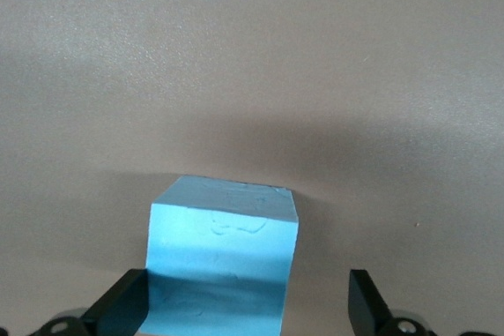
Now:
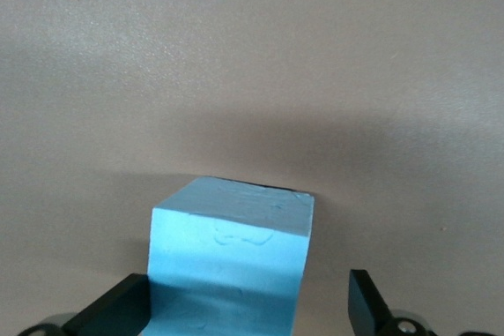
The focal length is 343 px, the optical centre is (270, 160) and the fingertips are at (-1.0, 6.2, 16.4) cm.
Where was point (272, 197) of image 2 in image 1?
[255, 191]
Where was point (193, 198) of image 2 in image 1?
[184, 194]
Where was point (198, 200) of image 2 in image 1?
[190, 195]
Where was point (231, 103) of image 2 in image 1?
[211, 105]
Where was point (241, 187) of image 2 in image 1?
[224, 184]
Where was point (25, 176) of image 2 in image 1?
[11, 176]
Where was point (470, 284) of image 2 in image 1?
[444, 277]
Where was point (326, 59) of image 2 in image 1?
[301, 62]
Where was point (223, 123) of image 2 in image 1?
[203, 123]
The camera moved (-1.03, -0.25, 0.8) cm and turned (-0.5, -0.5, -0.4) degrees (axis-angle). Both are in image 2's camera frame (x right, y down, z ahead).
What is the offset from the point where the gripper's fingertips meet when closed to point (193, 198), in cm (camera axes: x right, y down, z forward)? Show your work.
In image 1: (184, 194)
Lens distortion: small
With the camera's turn undone = (184, 194) rotated by (0.5, 0.5, 0.4) degrees = (187, 190)
Disparity in y = 190 - 198 = -8 px, too small to triangulate
Depth ≈ 14.9 cm
Right of the camera = (x - centre x) × depth / focal length = (193 - 270) × 14.9 / 343 = -3.3 cm
Down from the camera = (y - centre y) × depth / focal length = (198 - 160) × 14.9 / 343 = 1.7 cm
From the fingertips = (right, down, depth) - fingertips = (-3.3, 1.7, 14.9) - (-1.0, 6.2, 16.4) = (-2.3, -4.5, -1.5) cm
Would closing now pinch that exact spot? no
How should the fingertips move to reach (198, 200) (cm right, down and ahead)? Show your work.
In image 1: (190, 195)
Lens distortion: small
With the camera's turn undone = (190, 195) rotated by (0.5, 0.5, 0.4) degrees = (193, 191)
Disparity in y = 191 - 200 = -9 px, too small to triangulate
Depth ≈ 14.9 cm
Right of the camera = (x - centre x) × depth / focal length = (198 - 270) × 14.9 / 343 = -3.1 cm
Down from the camera = (y - centre y) × depth / focal length = (200 - 160) × 14.9 / 343 = 1.7 cm
From the fingertips = (right, down, depth) - fingertips = (-3.1, 1.7, 14.9) - (-1.0, 6.2, 16.4) = (-2.1, -4.5, -1.5) cm
Would closing now pinch that exact spot? no
